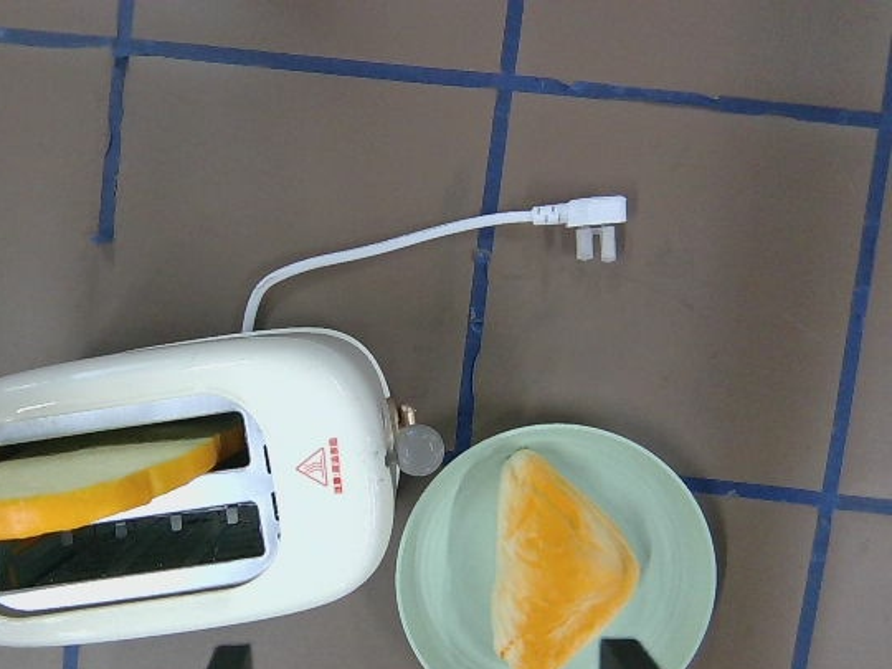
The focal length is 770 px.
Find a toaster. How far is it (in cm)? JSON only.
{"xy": [273, 536], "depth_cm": 34.7}
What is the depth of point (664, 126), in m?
0.47
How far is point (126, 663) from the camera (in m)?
0.52
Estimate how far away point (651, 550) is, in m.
0.49
